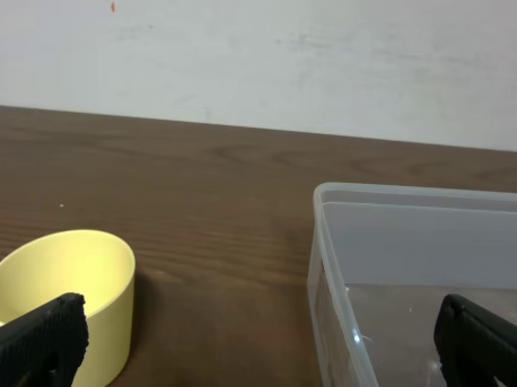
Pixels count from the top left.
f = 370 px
<question>With pixel x increasing to the right, is the container at <413, 245>'s x-coordinate minus the image centre's x negative or positive?</question>
<answer>positive</answer>
<question>If I push the yellow cup at <79, 262> from its right side, will it move away from the centre or toward the centre of the photo?</question>
<answer>away from the centre</answer>
